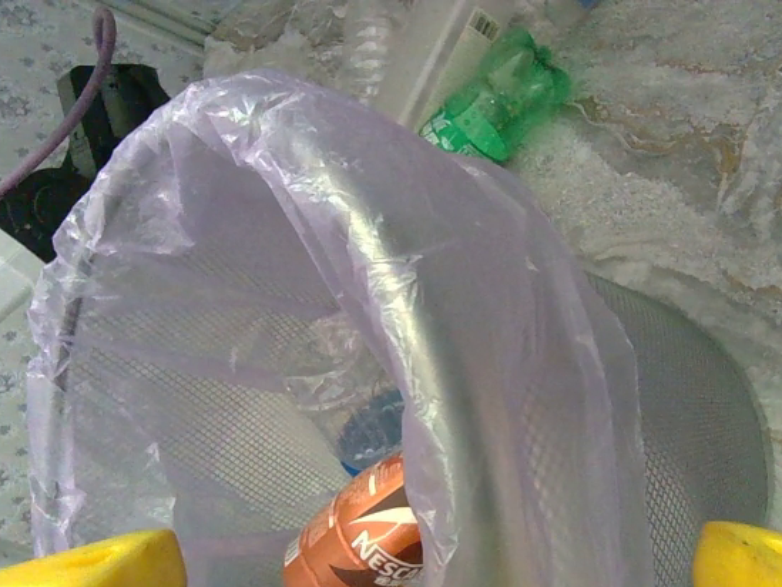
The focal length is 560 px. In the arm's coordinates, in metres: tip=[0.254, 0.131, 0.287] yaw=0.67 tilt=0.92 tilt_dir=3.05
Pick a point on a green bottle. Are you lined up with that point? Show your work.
Green bottle: at (514, 91)
Where the gripper would land, going straight down: (439, 553)
Gap right in the picture ≈ -0.128 m (as if seen from straight overhead; perspective puts the point's pixel right of the landing spot)
Gap up in the picture ≈ 0.238 m
Picture right, in the arm's axes = (cos(yaw), sin(yaw)) = (cos(0.67), sin(0.67)) = (0.784, 0.621)
Picture up, in the arm's axes = (-sin(yaw), cos(yaw)) = (-0.621, 0.784)
Move = gap right × picture right + gap up × picture up = -0.128 × (0.784, 0.621) + 0.238 × (-0.621, 0.784) = (-0.248, 0.107) m
New position = tip + move = (0.254, 0.131) + (-0.248, 0.107) = (0.006, 0.238) m
Length of the move = √((-0.248)² + 0.107²) = 0.270 m
Lined up (within 0.02 m)? 0.270 ≥ 0.02, so no
